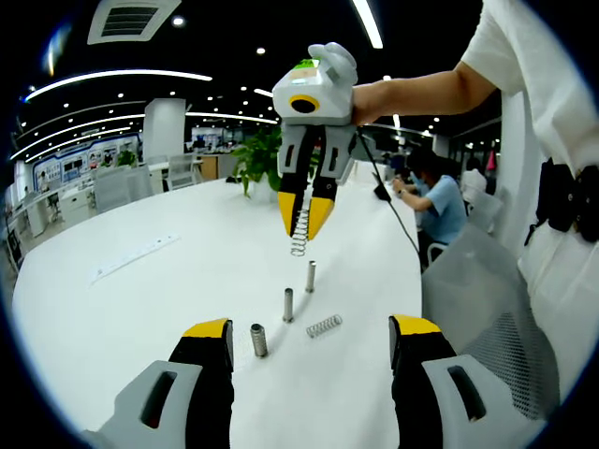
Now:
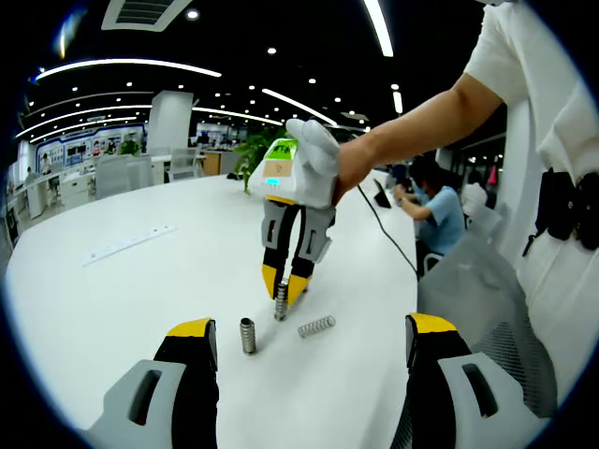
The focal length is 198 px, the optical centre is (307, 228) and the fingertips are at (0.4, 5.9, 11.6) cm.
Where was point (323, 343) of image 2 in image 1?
[331, 343]
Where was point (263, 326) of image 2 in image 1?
[272, 330]
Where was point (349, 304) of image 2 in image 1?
[355, 301]
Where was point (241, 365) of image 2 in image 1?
[253, 368]
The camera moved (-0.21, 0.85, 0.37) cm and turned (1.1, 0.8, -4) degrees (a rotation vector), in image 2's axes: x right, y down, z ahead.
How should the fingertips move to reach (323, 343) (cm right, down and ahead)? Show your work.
In image 1: (331, 343)
Lens distortion: too large to triangulate
Depth ≈ 22.7 cm
Right of the camera ≈ 2.1 cm
Down from the camera ≈ 15.1 cm
From the fingertips = (right, down, depth) - fingertips = (2.1, 15.1, 22.7) - (0.4, 5.9, 11.6) = (1.7, 9.2, 11.1) cm
If I closed now, would that point be between the fingertips? no
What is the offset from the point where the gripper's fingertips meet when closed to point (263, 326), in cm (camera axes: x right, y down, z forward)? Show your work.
In image 1: (272, 330)
Lens distortion: too large to triangulate
Depth ≈ 24.0 cm
Right of the camera ≈ -5.9 cm
Down from the camera ≈ 13.3 cm
From the fingertips = (right, down, depth) - fingertips = (-5.9, 13.3, 24.0) - (0.4, 5.9, 11.6) = (-6.3, 7.4, 12.4) cm
If I closed now, would that point be between the fingertips? no
